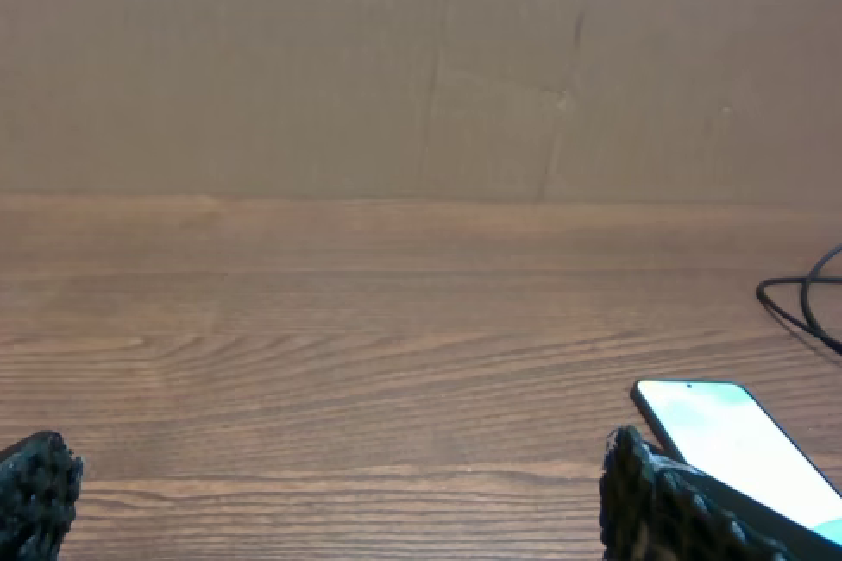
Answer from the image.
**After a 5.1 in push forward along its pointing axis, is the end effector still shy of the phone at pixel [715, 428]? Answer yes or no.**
Yes

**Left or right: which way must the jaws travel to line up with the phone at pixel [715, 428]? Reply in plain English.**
The side of the gripper that the phone at pixel [715, 428] is on is the right.

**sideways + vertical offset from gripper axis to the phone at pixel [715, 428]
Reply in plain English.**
The sideways and vertical offset from the gripper's axis to the phone at pixel [715, 428] is 8.8 in right and 6.5 in down.

